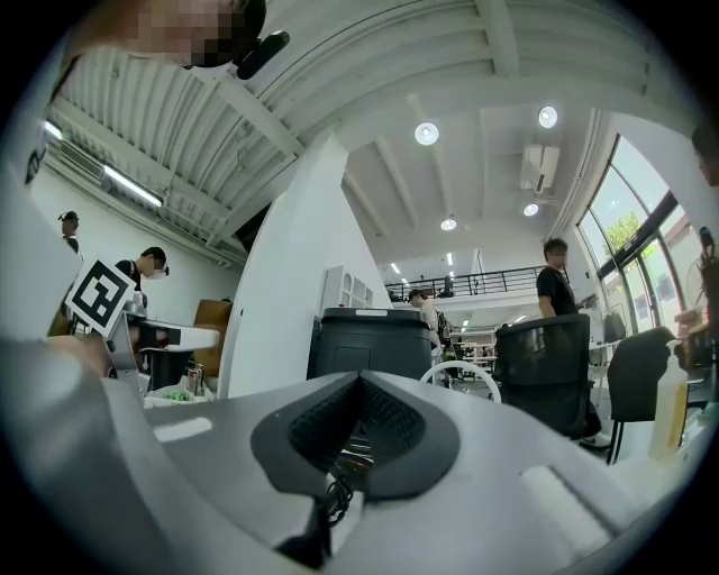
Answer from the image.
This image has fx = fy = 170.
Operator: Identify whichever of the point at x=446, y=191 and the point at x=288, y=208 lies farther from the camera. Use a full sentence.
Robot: From the camera's viewpoint, the farther of the point at x=446, y=191 and the point at x=288, y=208 is the point at x=446, y=191.
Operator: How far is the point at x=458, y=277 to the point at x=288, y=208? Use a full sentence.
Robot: Taking depth into account, the point at x=458, y=277 and the point at x=288, y=208 are 6.58 meters apart.
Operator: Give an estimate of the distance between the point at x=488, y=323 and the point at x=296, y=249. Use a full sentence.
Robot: Measured in 3D, the distance from the point at x=488, y=323 to the point at x=296, y=249 is 8.12 meters.
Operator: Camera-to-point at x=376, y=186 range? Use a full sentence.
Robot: The camera sees the point at x=376, y=186 at a depth of 5.37 meters.
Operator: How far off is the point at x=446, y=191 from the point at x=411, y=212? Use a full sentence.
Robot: The real-world distance between the point at x=411, y=212 and the point at x=446, y=191 is approximately 1.50 meters.
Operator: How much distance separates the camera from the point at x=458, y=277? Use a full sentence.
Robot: The camera sees the point at x=458, y=277 at a depth of 5.91 meters.
